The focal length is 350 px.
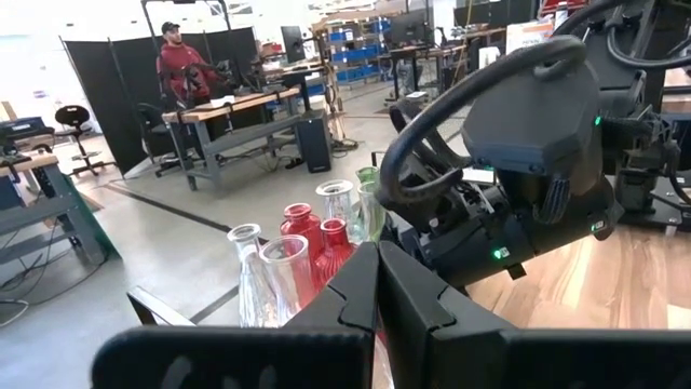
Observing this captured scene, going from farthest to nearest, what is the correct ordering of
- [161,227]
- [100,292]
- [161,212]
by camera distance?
1. [161,212]
2. [161,227]
3. [100,292]

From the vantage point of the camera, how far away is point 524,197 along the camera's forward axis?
8.32 inches

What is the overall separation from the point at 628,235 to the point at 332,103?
187.86 inches

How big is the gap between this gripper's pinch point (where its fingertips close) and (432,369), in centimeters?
5.1

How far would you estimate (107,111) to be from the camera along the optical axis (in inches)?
167.61

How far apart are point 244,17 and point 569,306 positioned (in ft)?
17.121

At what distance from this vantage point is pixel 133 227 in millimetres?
3169

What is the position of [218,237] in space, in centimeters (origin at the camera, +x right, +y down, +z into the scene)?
(-101.7, 30.9, 274.7)

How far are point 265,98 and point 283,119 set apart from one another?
1.571ft

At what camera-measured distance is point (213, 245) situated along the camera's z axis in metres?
2.625

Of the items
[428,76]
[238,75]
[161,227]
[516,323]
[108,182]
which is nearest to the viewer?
[516,323]

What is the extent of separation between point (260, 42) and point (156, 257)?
336.7 centimetres

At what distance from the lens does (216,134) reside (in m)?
3.574

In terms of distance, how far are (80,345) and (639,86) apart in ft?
7.857

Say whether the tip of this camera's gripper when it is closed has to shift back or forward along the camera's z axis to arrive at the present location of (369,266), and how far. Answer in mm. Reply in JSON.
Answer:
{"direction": "back", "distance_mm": 24}

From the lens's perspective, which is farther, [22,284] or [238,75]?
[238,75]

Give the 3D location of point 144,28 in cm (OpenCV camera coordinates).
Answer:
(-261.8, -217.3, 444.6)

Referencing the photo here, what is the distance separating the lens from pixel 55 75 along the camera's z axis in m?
4.419

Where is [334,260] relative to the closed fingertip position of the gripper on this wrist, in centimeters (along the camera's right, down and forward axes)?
(-2.5, 5.0, 27.2)

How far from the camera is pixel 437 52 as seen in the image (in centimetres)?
501.2

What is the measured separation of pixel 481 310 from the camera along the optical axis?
0.064 m

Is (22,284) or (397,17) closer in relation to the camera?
(22,284)

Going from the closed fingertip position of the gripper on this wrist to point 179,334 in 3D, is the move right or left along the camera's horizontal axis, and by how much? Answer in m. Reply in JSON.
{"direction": "left", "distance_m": 0.027}

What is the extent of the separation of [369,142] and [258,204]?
1943 mm

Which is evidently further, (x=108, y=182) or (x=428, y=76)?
(x=428, y=76)

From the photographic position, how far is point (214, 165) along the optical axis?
11.170 feet

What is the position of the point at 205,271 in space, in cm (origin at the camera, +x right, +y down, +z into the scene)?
(-93.9, 48.8, 230.3)
